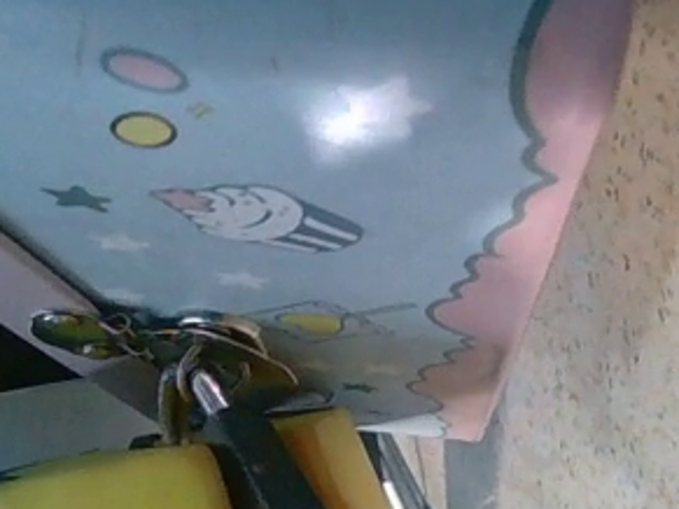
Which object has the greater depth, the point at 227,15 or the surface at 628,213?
The surface at 628,213 is the more distant one.

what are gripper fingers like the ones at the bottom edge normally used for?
They're used to grasp and hold objects.

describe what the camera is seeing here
A shiny light blue item with cartoon drawings and a pink scalloped edge sits by a speckled beige surface, with some metal loops and yellow parts at the lower left.

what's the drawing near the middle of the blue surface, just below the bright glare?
a cupcake

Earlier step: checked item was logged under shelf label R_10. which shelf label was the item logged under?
R_10

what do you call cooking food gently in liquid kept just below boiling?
simmering

